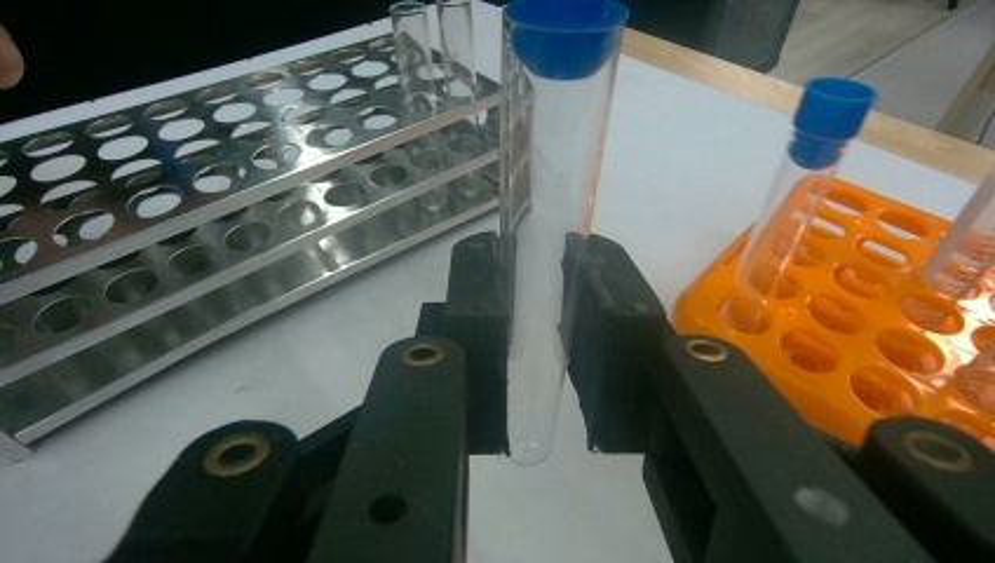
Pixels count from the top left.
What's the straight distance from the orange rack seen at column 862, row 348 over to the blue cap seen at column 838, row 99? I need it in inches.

About 3.4 in, straight-line.

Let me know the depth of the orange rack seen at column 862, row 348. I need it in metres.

Maybe 0.164 m.

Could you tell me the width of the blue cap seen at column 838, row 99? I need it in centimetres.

Somewhere near 1.4 cm.

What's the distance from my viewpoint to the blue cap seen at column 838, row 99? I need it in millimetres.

Roughly 123 mm.

